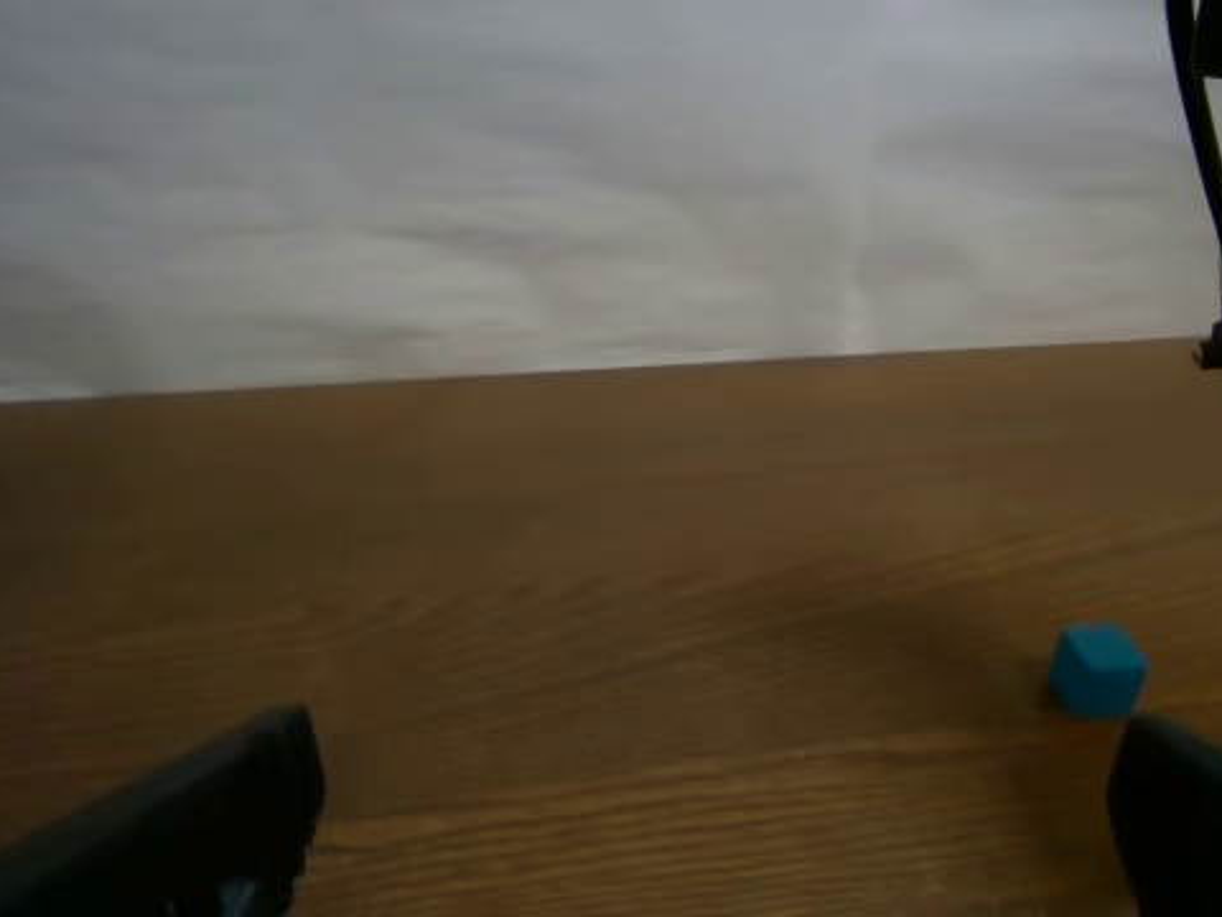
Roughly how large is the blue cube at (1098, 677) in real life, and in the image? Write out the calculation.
Actual span ≈ 4.0 cm
Edge pixels: (1098, 622), (1098, 717)
Span in pixels = 717 - 622 = 95 px
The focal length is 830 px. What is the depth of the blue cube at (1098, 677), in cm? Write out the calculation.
Distance from the camera = focal length × actual span / span in pixels = 830 × 4.0 / 95 = 34.9 cm
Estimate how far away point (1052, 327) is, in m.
0.710
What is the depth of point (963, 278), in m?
0.671
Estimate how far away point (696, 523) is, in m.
0.463
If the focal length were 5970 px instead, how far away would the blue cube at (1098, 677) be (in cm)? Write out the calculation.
Distance from the camera = focal length × actual span / span in pixels = 5970 × 4.0 / 95 = 251.4 cm
